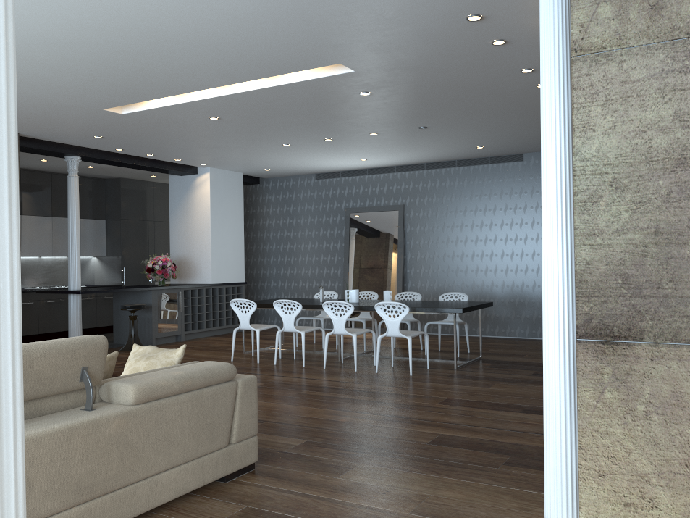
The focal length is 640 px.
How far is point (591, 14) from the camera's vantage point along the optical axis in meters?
2.25

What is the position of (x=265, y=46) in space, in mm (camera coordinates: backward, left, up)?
(-5045, 626, 1674)

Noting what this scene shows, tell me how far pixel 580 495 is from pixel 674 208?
1.05 meters

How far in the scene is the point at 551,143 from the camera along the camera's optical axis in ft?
10.2

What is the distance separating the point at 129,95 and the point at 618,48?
5.36 meters

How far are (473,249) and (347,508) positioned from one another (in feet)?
26.0

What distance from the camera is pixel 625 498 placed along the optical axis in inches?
86.9

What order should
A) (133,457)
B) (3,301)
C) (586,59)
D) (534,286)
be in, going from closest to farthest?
(3,301) → (586,59) → (133,457) → (534,286)

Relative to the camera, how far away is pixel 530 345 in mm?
9513

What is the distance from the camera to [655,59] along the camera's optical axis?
84.7 inches

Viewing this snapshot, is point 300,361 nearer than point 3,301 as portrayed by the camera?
No

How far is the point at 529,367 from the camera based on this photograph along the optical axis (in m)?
7.62

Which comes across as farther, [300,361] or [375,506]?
[300,361]

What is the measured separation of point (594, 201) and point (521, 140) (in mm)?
7350

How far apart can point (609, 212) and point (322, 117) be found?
5698mm

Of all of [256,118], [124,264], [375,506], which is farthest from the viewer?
[124,264]

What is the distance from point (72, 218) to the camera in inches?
369

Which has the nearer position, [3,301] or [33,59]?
[3,301]

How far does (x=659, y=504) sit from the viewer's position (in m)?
2.15

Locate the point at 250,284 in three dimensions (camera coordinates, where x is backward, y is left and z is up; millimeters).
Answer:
(-13175, 1947, -521)

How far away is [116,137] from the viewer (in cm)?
854

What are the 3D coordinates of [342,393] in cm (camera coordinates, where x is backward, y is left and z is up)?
(-632, 3, -132)

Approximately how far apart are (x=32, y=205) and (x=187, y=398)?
363 inches
